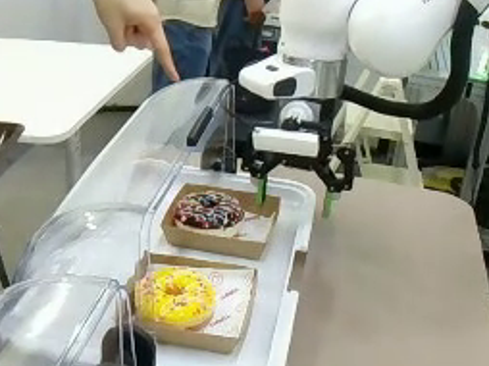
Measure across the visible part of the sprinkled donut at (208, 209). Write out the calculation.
Physical span ≈ 9.5 cm
Edges: (176, 209), (243, 209)
Apparent span = 243 − 176 = 67 px
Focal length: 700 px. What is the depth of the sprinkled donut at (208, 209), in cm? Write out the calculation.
Depth = focal length × physical span / apparent span = 700 × 9.5 / 67 = 99.3 cm
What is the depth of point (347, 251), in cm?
93.7
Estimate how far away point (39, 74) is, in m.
1.461
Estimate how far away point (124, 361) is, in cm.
62.0
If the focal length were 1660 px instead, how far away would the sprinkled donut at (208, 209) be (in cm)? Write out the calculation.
Depth = focal length × physical span / apparent span = 1660 × 9.5 / 67 = 235.4 cm
